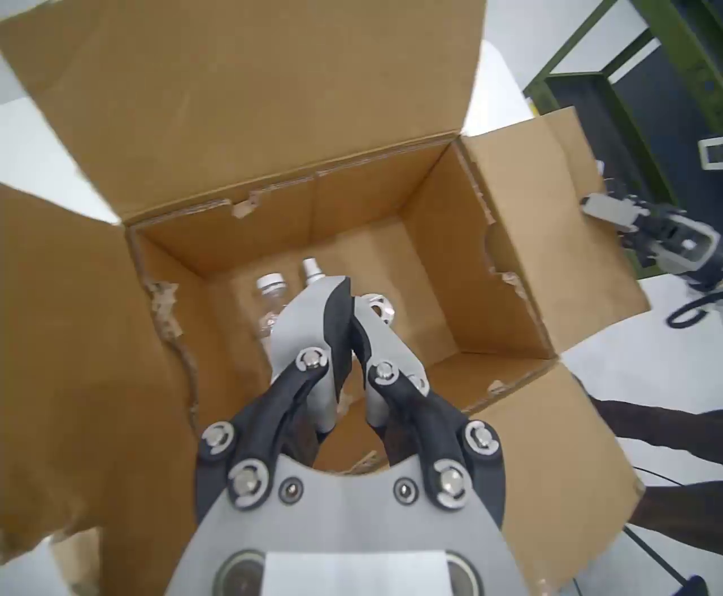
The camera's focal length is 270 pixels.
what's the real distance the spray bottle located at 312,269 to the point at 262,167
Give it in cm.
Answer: 15.4 cm
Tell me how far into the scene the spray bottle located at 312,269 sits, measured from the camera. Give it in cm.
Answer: 35.2 cm
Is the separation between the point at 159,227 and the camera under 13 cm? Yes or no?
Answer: No
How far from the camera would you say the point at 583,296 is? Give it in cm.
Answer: 25.7 cm
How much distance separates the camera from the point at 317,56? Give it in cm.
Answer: 17.3 cm
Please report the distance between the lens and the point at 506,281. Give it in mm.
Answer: 264 mm
